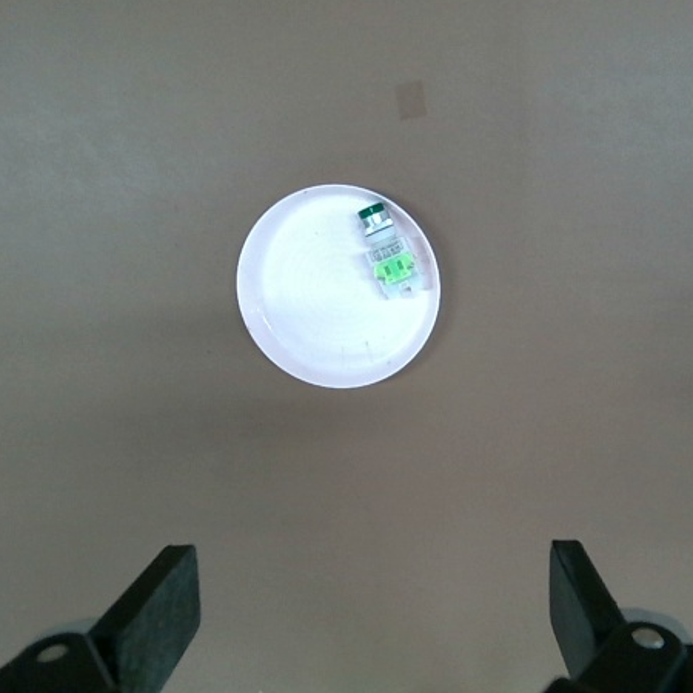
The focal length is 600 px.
In the eye-in-hand camera, the up/down gap between the gripper's aim and the plate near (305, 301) is 54mm up.
In the eye-in-hand camera, the up/down gap between the gripper's aim and the component is 96mm up.
Relative to the gripper, the plate is on the left.
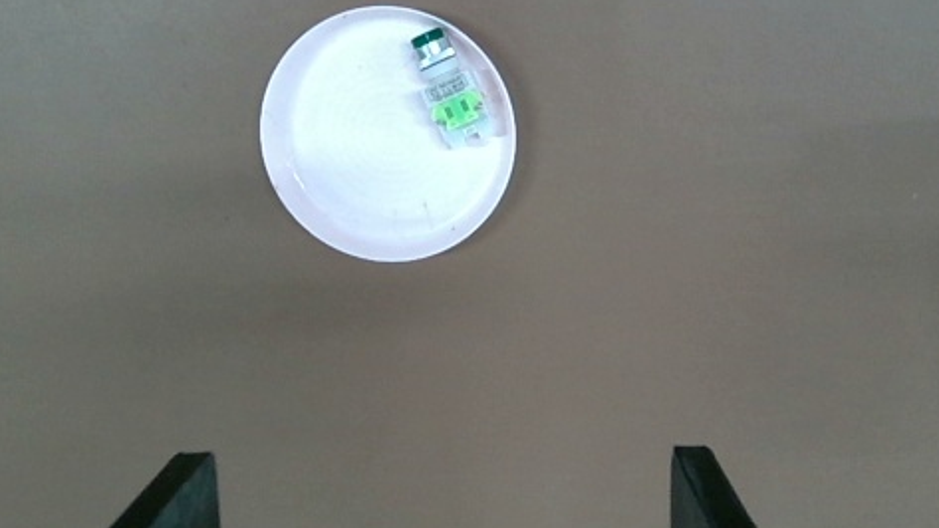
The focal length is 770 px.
In the eye-in-hand camera, the up/down gap between the gripper's aim and the component near (445, 94) is 85mm up.
Relative to the gripper, the component near (445, 94) is on the left.
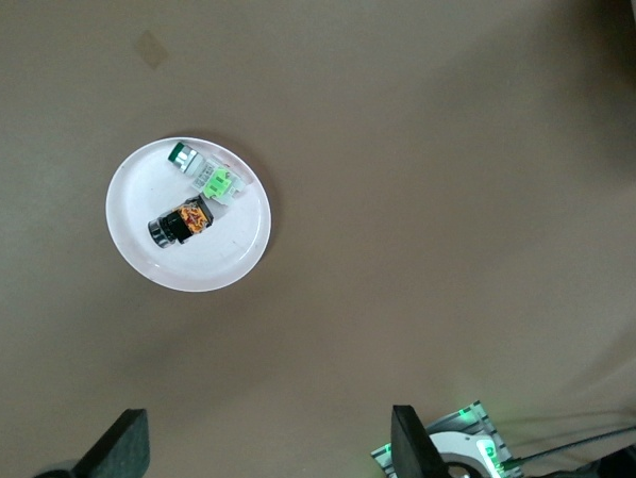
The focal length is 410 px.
In the eye-in-hand camera, the up/down gap between the gripper's aim and the orange switch near (182, 223) is 77mm up.
Relative to the gripper, the pink plate near (204, 267) is on the left.
